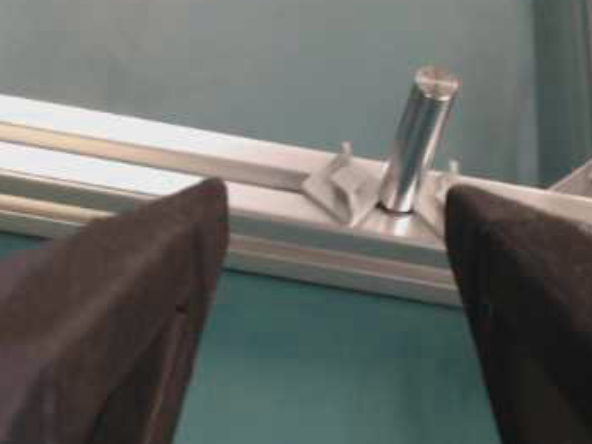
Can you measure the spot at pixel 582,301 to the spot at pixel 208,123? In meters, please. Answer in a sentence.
Taking depth into account, the spot at pixel 582,301 and the spot at pixel 208,123 are 0.294 meters apart.
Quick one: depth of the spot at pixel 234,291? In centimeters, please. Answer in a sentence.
In camera coordinates, the spot at pixel 234,291 has a depth of 33.8 centimeters.
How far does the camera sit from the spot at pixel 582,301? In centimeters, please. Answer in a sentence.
The range from the camera to the spot at pixel 582,301 is 9.2 centimeters.
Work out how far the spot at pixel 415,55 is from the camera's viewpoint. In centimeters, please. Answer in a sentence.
The depth of the spot at pixel 415,55 is 41.4 centimeters.
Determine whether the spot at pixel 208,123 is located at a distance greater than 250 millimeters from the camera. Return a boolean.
True
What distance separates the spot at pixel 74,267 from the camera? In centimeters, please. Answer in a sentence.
The depth of the spot at pixel 74,267 is 10.1 centimeters.
